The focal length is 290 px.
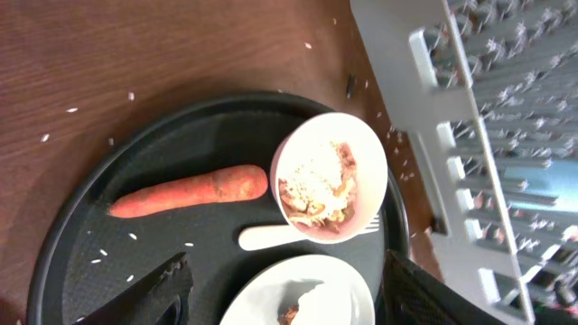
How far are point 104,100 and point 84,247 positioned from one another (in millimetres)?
119

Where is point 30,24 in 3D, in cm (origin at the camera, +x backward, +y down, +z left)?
(-21.6, -10.3, 19.3)

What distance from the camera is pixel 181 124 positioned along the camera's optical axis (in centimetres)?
25.7

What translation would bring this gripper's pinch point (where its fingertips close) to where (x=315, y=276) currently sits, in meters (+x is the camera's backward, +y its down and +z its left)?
(-0.225, 0.090, -0.029)

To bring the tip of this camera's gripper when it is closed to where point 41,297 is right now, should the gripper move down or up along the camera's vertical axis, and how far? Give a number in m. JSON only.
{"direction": "down", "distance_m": 0.062}

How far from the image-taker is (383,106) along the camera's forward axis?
14.05 inches

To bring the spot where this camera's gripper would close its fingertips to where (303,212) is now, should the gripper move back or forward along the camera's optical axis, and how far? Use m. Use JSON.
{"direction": "forward", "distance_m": 0.176}

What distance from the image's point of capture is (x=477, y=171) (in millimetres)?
307

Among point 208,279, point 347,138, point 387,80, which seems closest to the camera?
point 208,279

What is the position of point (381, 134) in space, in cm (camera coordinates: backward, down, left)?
(-35.8, -3.5, -11.2)

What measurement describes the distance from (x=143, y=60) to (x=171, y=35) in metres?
0.033

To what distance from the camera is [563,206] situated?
1.231 ft

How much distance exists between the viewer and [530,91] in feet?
1.418

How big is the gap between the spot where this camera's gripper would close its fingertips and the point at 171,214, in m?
0.194

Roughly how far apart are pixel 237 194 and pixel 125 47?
154 millimetres

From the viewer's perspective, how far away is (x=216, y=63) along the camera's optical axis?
0.894 feet

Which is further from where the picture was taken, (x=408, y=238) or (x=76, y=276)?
(x=408, y=238)

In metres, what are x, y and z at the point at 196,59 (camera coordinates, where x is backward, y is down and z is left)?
(-0.265, -0.094, 0.085)

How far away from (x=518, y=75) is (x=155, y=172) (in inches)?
18.79

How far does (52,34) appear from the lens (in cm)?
22.1

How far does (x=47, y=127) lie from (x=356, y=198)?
10.94 inches

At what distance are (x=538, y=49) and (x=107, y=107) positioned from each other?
1.845 ft

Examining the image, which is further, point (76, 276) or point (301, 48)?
point (301, 48)

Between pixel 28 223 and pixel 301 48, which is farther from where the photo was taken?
pixel 301 48

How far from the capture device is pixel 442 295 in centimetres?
6.4

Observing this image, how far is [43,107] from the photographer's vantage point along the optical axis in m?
0.221

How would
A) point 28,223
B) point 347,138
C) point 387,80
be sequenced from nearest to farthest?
point 28,223
point 347,138
point 387,80
